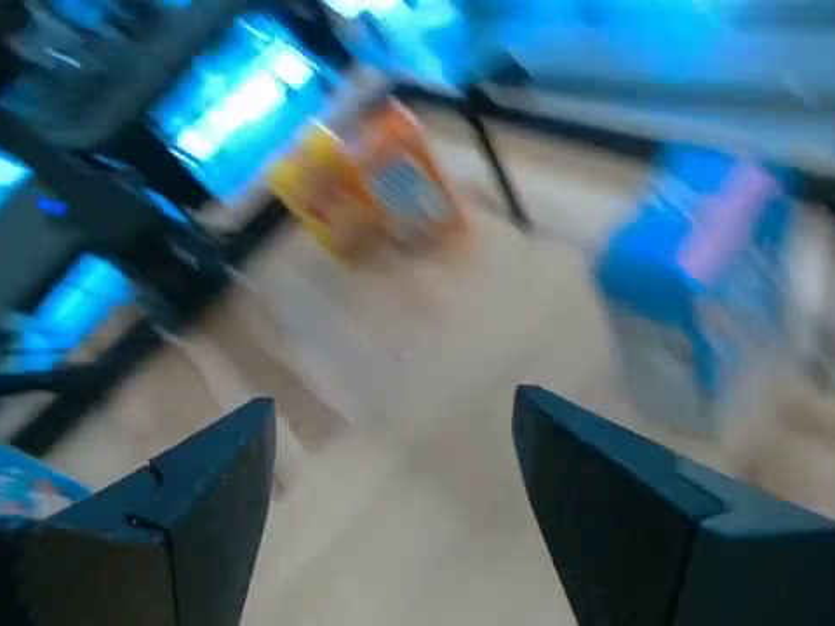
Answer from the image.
Input: Tell me whether the blue box at (707, 298) sits left of the fingers. Write 1 for yes and 0 for no.
Output: 0
